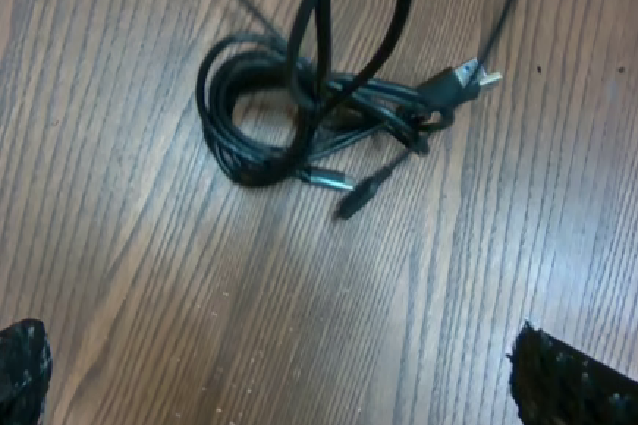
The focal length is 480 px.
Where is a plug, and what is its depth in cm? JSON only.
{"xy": [455, 87], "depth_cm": 28.8}
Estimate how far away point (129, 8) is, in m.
0.28
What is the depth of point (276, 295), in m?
0.27
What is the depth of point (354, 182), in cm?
28.3
